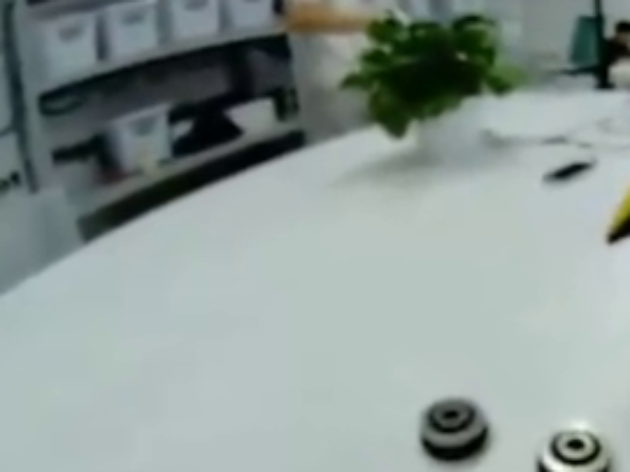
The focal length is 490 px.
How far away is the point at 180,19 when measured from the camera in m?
2.145

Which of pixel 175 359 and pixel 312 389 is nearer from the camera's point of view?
pixel 312 389

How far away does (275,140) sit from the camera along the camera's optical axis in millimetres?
3047

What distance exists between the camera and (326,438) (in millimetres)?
321

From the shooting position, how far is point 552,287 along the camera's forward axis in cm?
42.3

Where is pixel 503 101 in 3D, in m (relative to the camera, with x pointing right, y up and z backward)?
(0.665, 0.513, -1.685)

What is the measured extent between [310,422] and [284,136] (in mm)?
2849

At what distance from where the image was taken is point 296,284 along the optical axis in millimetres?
571

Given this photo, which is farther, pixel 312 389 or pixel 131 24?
pixel 131 24

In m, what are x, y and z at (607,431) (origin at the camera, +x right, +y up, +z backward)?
(0.174, -0.121, -0.246)

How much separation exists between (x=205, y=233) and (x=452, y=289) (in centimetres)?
53.3

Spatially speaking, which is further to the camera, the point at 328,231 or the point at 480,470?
the point at 328,231

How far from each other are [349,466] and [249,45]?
3.038 m

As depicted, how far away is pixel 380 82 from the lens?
0.922 metres

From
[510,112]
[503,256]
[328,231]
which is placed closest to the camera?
[503,256]

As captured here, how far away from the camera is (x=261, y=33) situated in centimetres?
236.7

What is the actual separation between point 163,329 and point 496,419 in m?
0.399

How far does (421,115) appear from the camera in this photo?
914mm

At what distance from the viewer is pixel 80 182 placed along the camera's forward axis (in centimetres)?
248.5

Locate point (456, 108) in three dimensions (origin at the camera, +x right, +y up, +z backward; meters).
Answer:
(0.261, 0.250, -0.904)

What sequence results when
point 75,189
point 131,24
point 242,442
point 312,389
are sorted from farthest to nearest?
point 75,189 > point 131,24 > point 312,389 > point 242,442

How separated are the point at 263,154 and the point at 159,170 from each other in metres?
0.894

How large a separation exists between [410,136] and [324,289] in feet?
2.961
